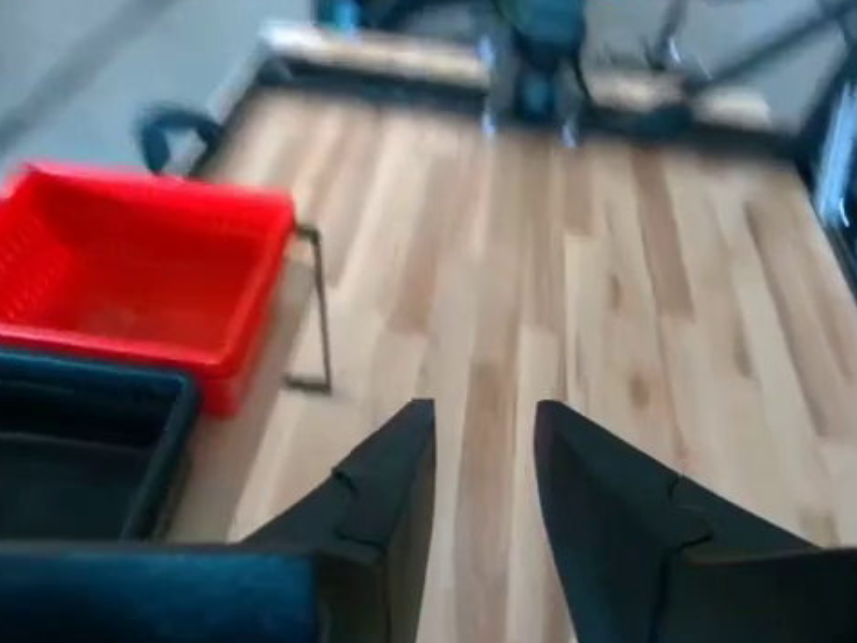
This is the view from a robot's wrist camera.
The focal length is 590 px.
alignment offset from the gripper axis to the black basket @ <20, 445>: 9 inches to the left, then 4 inches down
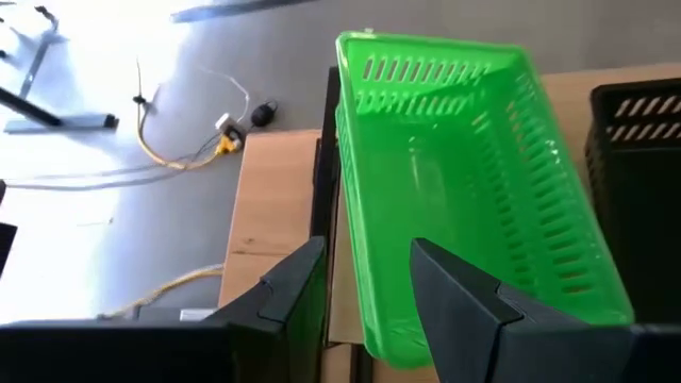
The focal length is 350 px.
alignment offset from the gripper axis to the black basket @ <634, 134>: 7 inches to the right, then 1 inch up
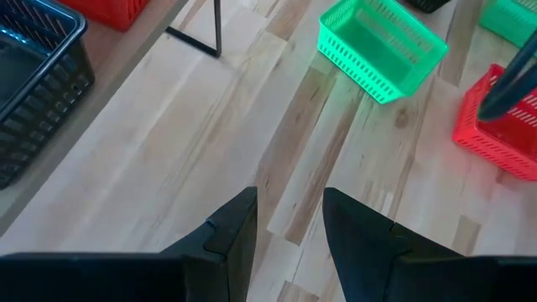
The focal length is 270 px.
alignment offset from the gripper axis to the bright green basket @ <379, 44>: 6 inches to the right, then 3 inches up
